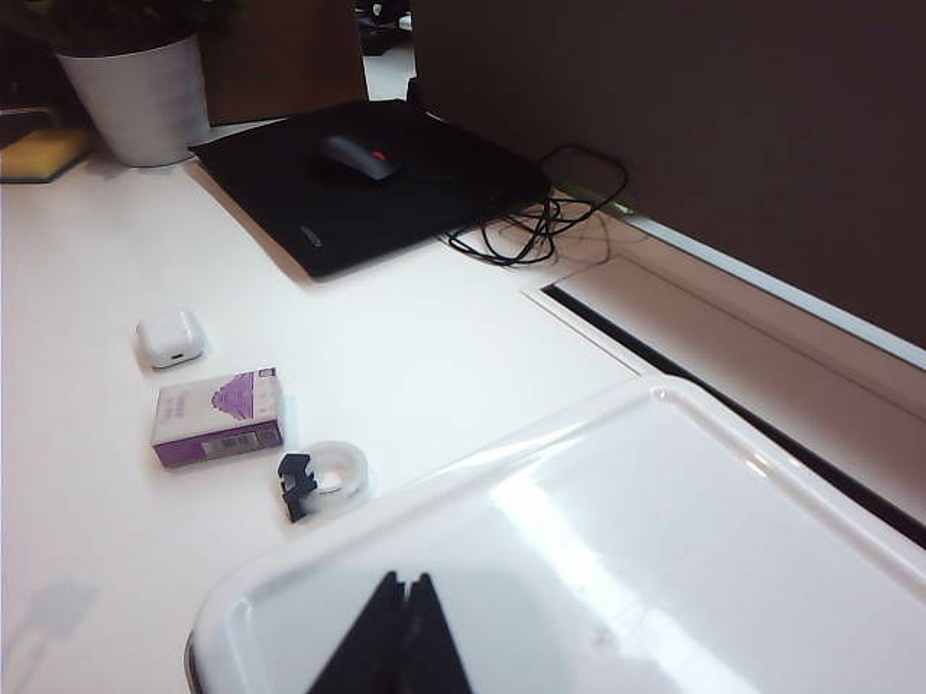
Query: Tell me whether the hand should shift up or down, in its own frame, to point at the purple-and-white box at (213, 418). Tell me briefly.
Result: Go down.
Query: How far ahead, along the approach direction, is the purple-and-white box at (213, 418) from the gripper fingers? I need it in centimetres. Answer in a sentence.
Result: The forward offset of the purple-and-white box at (213, 418) from the gripper's fingertips along the approach axis is 28.7 cm.
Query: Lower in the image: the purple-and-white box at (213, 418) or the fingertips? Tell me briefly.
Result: The fingertips are lower in the image.
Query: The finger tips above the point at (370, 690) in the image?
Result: Yes.
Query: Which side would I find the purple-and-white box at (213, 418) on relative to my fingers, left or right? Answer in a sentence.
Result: Relative to the gripper, the purple-and-white box at (213, 418) is on the left.
